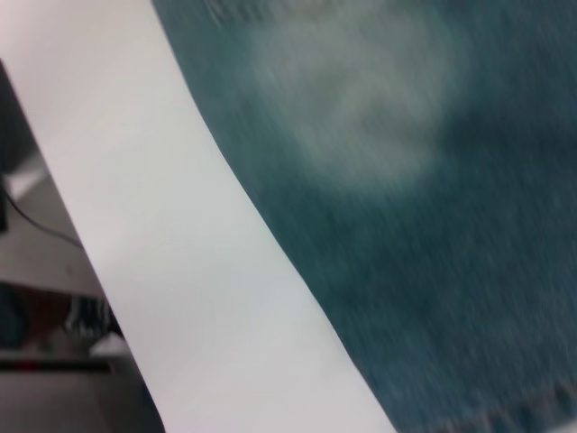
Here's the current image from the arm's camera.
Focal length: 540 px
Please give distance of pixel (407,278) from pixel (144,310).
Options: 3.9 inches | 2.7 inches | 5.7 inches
5.7 inches
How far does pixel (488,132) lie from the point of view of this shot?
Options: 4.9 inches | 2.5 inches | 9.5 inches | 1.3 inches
9.5 inches
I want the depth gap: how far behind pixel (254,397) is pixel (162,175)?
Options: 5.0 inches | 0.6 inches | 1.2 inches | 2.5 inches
2.5 inches
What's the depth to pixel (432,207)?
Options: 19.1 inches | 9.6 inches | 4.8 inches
9.6 inches
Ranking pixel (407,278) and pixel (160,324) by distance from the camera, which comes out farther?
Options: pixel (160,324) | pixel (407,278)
pixel (160,324)
